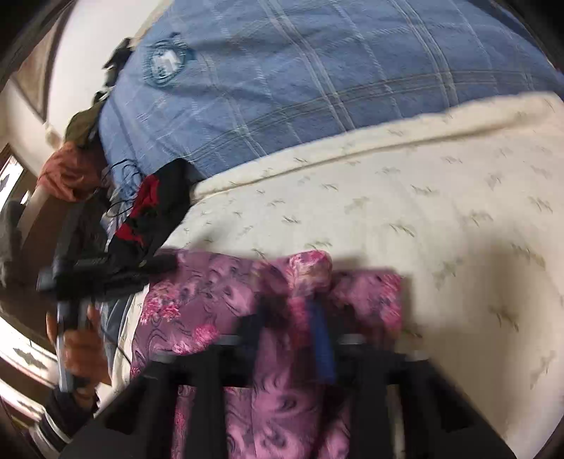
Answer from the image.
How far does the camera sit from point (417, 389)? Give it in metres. 0.048 m
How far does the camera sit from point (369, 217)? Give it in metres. 0.174 m
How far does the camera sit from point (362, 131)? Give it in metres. 0.237 m
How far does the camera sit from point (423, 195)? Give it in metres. 0.154 m
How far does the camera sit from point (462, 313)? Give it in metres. 0.093 m
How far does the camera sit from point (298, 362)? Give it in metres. 0.093 m
